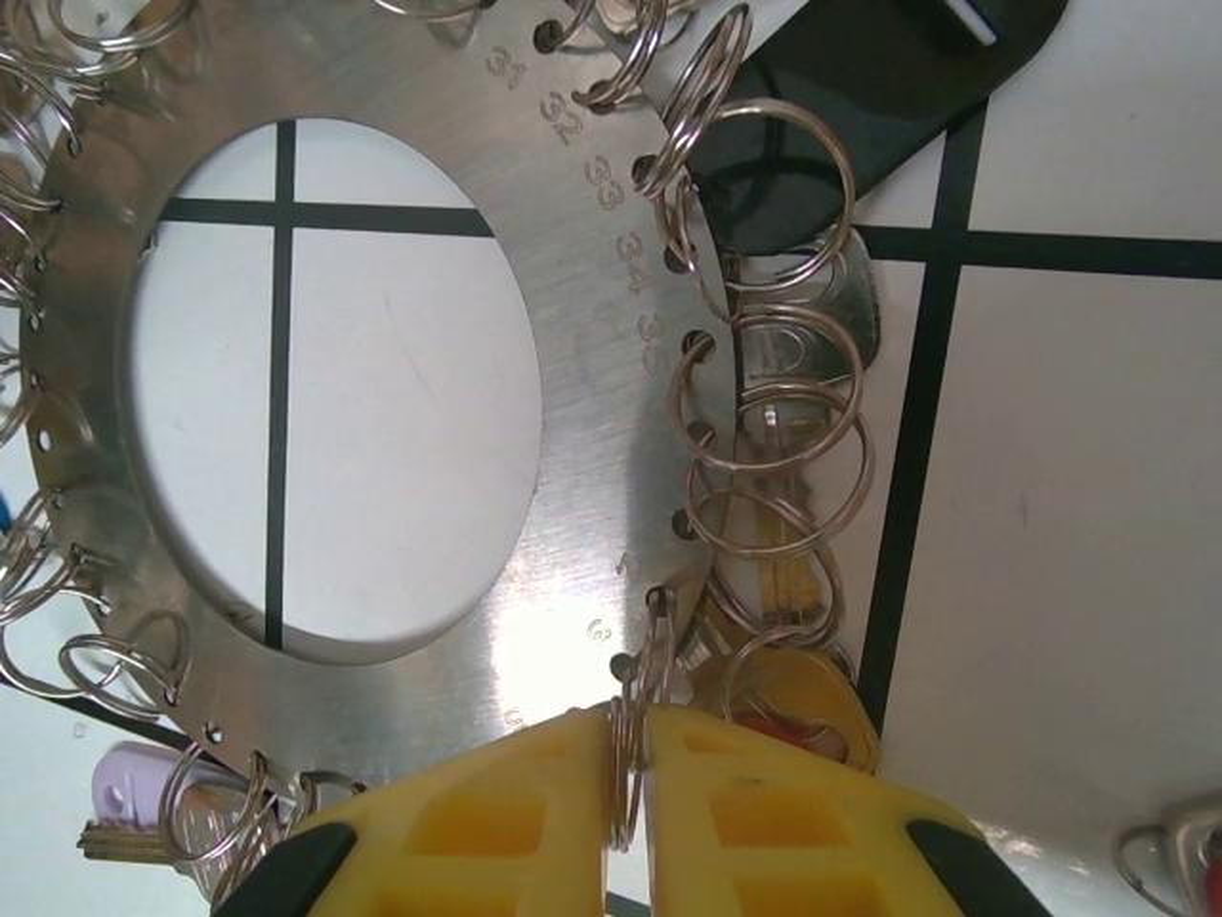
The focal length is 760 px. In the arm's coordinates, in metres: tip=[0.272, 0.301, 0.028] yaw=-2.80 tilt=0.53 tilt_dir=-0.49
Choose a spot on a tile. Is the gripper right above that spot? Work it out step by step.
Tile: at (1100, 138)
Going straight down, the gripper lands at: (660, 706)
Error right in the image ≈ 0.051 m
Error up in the image ≈ 0.070 m
Image right, in the arm's axes = (cos(yaw), sin(yaw)) = (cos(-2.80), sin(-2.80)) = (-0.942, -0.335)
Image up, in the arm's axes = (-sin(yaw), cos(yaw)) = (0.335, -0.942)
Move = error right · image right + error up · image up = 0.051 · (-0.942, -0.335) + 0.070 · (0.335, -0.942) = (-0.025, -0.083) m
Target = tip + move = (0.272, 0.301) + (-0.025, -0.083) = (0.247, 0.218) m
Length of the move = √((-0.025)² + (-0.083)²) = 0.087 m
Lined up (within 0.02 m)? 0.087 ≥ 0.02, so no
